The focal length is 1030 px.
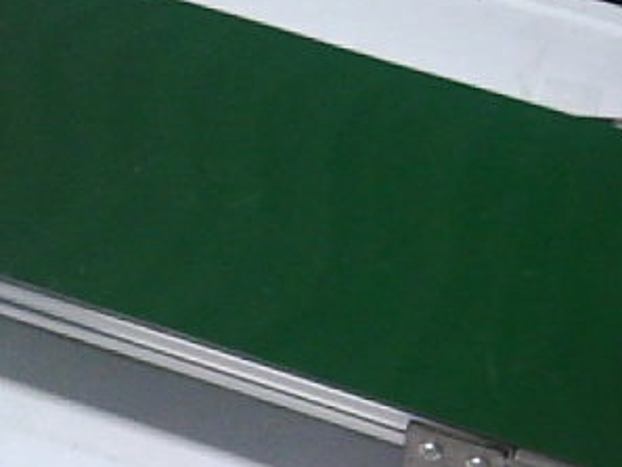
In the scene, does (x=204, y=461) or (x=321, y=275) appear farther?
(x=204, y=461)

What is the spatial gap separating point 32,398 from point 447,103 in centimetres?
19.6

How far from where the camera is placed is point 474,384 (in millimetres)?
327

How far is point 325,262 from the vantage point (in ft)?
1.172

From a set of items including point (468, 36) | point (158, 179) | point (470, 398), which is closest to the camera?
point (470, 398)

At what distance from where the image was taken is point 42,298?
0.352 m

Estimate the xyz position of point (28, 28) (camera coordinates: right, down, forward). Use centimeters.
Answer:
(-11.0, -8.0, 43.0)

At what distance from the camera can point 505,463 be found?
0.314 metres

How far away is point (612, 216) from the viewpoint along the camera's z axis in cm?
37.1

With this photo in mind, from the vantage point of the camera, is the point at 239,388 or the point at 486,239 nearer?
the point at 239,388

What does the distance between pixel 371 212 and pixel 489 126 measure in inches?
2.51

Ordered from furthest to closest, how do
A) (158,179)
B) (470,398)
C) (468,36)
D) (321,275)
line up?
1. (468,36)
2. (158,179)
3. (321,275)
4. (470,398)

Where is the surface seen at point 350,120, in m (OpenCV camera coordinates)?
(0.015, -0.043, 0.400)

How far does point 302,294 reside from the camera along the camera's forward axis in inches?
13.74

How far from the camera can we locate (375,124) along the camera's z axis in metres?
0.398

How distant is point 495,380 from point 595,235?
7.4 cm

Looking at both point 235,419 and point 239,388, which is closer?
point 239,388

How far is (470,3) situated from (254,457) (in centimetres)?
28.4

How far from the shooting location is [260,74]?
414 mm

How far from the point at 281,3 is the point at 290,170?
0.192 m

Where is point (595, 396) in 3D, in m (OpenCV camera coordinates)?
(0.092, 0.053, 0.323)

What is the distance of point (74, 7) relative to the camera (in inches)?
17.20

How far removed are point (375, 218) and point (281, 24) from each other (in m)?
0.202
